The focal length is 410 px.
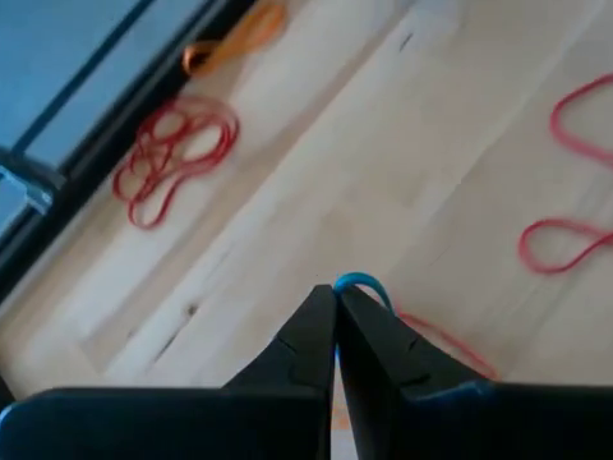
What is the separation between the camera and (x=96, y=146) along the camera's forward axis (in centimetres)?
26.2

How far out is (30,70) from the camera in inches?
65.48

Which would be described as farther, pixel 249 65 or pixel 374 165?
pixel 249 65

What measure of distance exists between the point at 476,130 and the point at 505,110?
0.02 metres

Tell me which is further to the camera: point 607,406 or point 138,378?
point 138,378

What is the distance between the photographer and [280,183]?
237mm

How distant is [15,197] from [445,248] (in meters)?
0.28

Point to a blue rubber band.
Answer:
(362, 280)

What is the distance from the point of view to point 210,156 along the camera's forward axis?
0.25 meters

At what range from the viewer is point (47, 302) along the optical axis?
259 millimetres

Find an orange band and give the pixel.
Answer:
(234, 38)

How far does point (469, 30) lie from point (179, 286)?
0.22m

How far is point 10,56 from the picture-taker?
68.27 inches

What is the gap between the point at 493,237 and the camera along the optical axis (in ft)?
0.65

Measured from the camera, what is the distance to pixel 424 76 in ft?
0.76

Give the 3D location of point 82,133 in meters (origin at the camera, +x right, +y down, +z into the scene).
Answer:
(-0.147, -0.063, 0.269)

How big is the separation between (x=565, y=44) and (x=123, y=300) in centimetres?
28.1

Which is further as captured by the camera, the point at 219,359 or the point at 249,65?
the point at 249,65

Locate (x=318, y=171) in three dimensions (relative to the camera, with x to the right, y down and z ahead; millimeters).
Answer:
(7, -33, 233)
